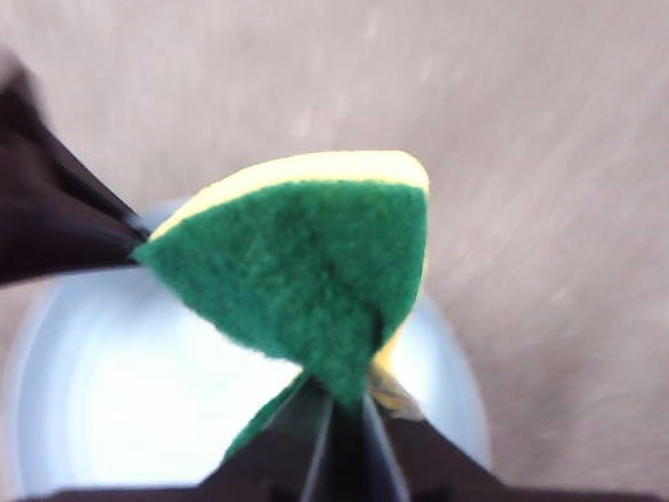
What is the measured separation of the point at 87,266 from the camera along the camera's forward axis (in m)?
0.229

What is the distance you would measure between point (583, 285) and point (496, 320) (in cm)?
6.7

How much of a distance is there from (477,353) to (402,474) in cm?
29.9

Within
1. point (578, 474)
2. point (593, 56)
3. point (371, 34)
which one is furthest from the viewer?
point (371, 34)

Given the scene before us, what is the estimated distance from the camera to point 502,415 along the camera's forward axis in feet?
1.126

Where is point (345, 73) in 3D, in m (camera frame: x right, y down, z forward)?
(0.010, -0.161, 0.524)

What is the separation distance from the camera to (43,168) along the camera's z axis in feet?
0.715

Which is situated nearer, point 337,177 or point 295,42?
point 337,177

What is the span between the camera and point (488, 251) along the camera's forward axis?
0.408 metres

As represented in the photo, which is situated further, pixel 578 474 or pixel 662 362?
pixel 662 362

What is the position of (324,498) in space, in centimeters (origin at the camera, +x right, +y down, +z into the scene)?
(-0.2, 4.4, 10.1)

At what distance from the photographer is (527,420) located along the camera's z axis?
340mm

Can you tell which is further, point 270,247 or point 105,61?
point 105,61

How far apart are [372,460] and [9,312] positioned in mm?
391

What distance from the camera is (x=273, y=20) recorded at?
57.2cm

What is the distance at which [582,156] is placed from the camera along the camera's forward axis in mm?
449

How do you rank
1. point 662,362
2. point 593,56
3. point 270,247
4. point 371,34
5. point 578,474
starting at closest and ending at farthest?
point 270,247
point 578,474
point 662,362
point 593,56
point 371,34

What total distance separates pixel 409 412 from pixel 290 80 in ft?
1.518

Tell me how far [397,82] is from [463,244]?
0.180 metres

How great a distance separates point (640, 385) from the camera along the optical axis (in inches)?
13.62

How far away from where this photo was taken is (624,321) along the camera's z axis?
0.369 metres

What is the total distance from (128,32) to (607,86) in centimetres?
45.2

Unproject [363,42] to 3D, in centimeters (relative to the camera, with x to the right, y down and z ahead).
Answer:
(2.8, -19.7, 54.5)
